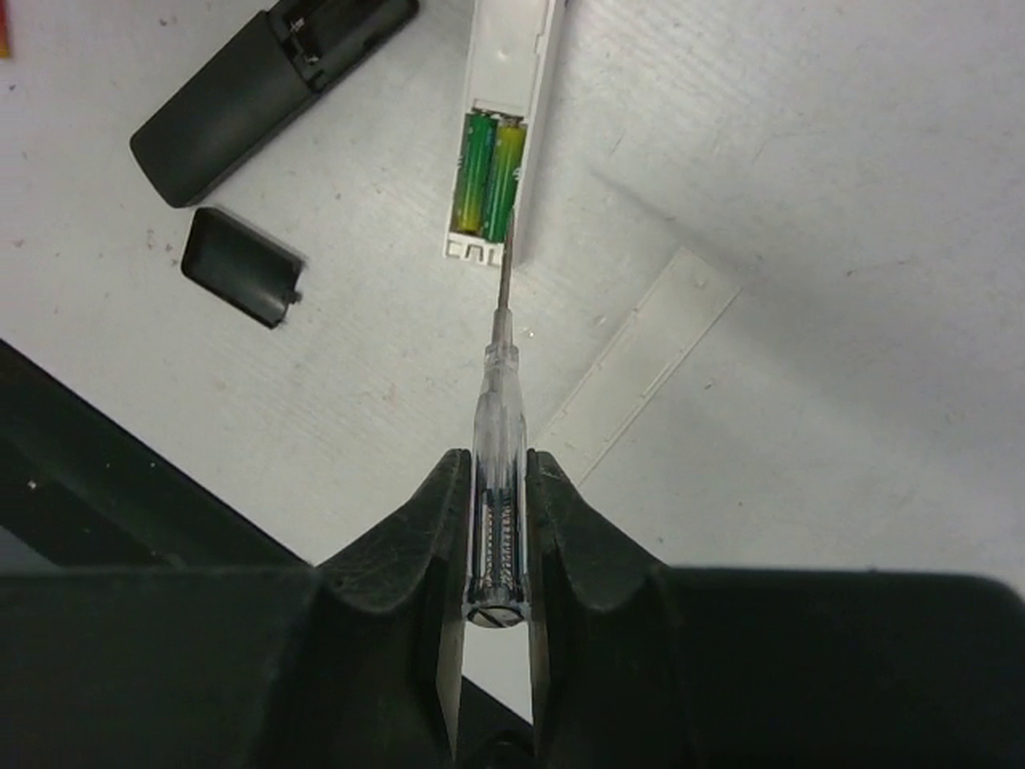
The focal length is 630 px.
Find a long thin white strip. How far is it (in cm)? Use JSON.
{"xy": [689, 297], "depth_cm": 25.7}
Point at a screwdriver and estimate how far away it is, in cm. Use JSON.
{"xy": [497, 601], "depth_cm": 11.4}
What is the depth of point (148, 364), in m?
0.34
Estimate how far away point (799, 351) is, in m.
0.26
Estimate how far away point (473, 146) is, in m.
0.24
